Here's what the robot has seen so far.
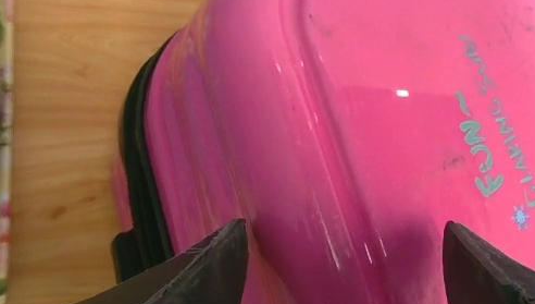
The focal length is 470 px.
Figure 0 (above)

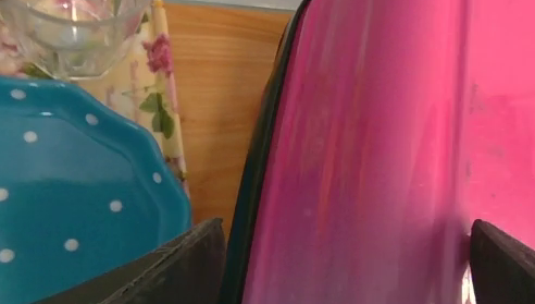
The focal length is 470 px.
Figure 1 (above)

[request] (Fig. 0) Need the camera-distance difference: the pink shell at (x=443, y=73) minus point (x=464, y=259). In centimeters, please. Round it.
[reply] The gap is 7 centimeters.
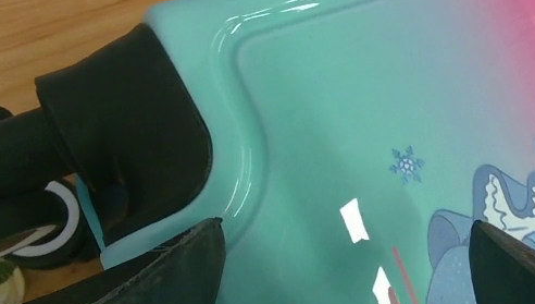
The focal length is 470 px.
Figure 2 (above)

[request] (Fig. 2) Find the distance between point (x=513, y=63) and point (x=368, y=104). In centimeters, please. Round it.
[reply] ~8 centimeters
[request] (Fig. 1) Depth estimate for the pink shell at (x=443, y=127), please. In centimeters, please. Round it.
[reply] About 15 centimeters from the camera.
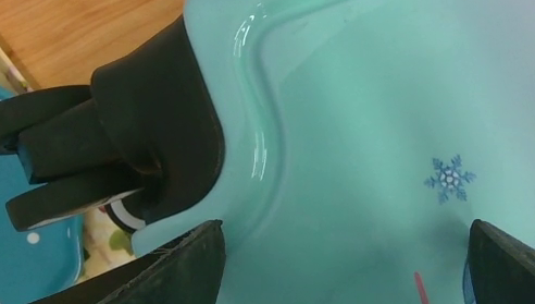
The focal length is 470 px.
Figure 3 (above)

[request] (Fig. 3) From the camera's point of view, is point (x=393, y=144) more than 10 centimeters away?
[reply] Yep
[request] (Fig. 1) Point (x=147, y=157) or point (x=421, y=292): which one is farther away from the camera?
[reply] Looks like point (x=147, y=157).
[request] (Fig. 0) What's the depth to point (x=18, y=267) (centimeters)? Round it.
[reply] I'd say 31 centimeters.
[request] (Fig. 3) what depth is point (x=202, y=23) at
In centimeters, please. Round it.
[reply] Depth: 17 centimeters.
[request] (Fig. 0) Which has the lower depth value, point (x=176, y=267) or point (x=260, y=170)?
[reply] Going with point (x=176, y=267).
